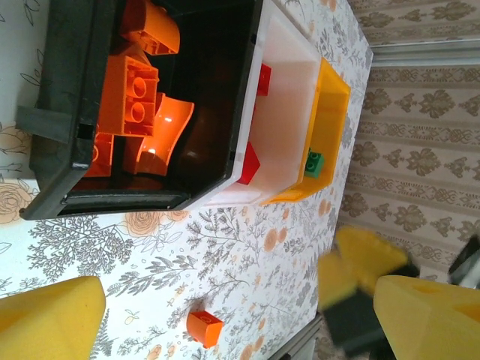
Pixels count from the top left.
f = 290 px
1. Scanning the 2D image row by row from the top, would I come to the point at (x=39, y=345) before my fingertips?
no
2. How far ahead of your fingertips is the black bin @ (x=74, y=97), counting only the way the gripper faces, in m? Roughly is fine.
0.07 m
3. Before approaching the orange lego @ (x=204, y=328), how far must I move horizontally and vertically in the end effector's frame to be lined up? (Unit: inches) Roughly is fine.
2 in left; 9 in down
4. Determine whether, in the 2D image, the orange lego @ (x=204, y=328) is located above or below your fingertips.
below
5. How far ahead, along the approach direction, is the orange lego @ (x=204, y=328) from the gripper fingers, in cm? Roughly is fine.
16 cm
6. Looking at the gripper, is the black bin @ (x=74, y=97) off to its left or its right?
left
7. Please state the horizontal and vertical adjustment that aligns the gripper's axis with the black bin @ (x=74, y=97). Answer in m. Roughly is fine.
0.08 m left; 0.05 m up
